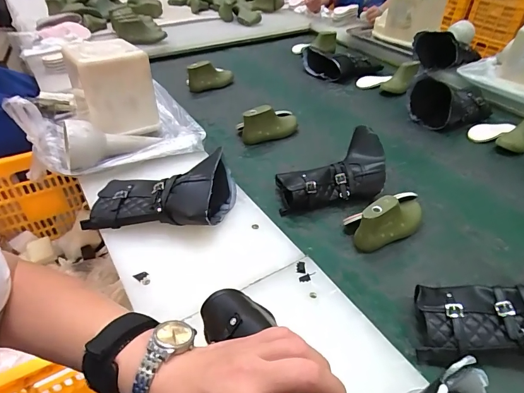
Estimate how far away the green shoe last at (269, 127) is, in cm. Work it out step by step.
Endpoints: (242, 131), (296, 119)
Real size: about 13.2 cm
Size in the image = sqrt((296 - 242)^2 + (131 - 119)^2) = 55 px
Focal length: about 350 px
Distance = focal length * real size / size in the image = 350 * 13.2 / 55 = 84.0 cm
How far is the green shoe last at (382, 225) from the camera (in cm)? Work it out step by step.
Endpoints: (344, 226), (417, 195)
Real size: about 13.8 cm
Size in the image = sqrt((417 - 344)^2 + (226 - 195)^2) = 79 px
Distance = focal length * real size / size in the image = 350 * 13.8 / 79 = 61.1 cm
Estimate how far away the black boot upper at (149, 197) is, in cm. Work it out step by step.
Endpoints: (81, 228), (233, 181)
Real size: about 25.6 cm
Size in the image = sqrt((233 - 81)^2 + (228 - 181)^2) = 159 px
Distance = focal length * real size / size in the image = 350 * 25.6 / 159 = 56.4 cm
